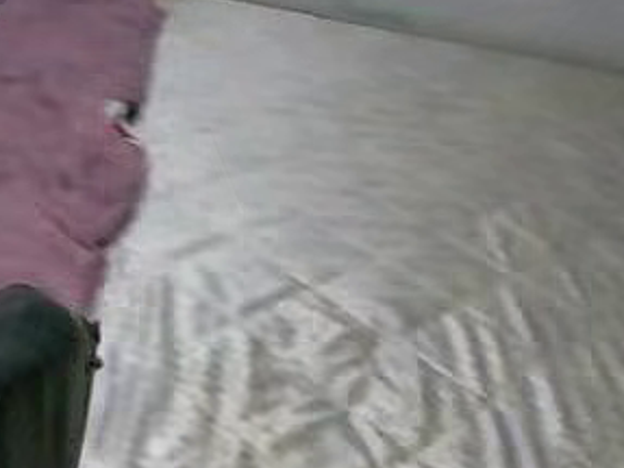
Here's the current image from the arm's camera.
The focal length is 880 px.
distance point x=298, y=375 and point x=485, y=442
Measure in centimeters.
roughly 15.1 cm
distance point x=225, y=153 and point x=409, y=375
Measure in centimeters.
roughly 37.7 cm
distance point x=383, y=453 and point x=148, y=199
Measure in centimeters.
roughly 37.0 cm
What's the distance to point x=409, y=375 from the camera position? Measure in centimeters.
roughly 70.3 cm
